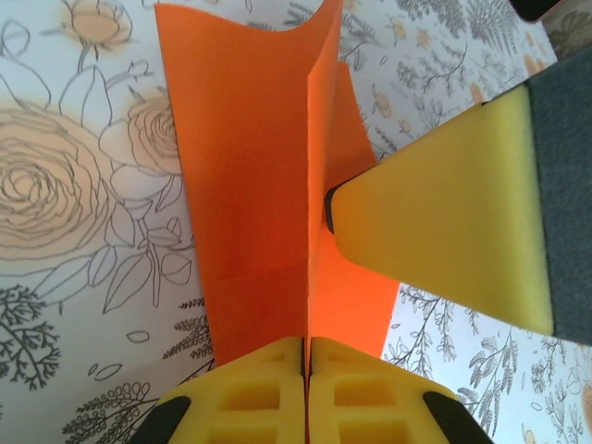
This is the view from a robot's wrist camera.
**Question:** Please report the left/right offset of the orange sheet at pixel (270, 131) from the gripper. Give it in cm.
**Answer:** 1.2 to the left

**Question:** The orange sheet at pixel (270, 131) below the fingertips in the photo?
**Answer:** no

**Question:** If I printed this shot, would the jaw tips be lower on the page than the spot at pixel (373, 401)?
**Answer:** no

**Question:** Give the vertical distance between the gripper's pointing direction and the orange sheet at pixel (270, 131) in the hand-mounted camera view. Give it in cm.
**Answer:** 4.5 up

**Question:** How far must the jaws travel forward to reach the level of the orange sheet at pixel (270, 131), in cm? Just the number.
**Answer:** 6.1

